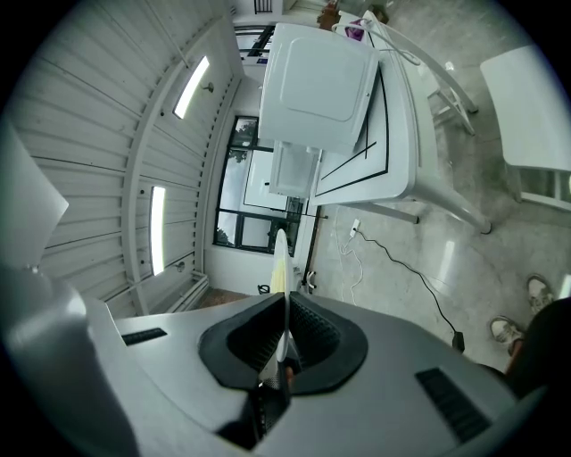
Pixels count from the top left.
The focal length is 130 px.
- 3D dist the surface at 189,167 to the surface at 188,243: 1.59m.
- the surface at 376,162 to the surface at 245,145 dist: 3.52m.
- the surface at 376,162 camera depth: 0.24m.
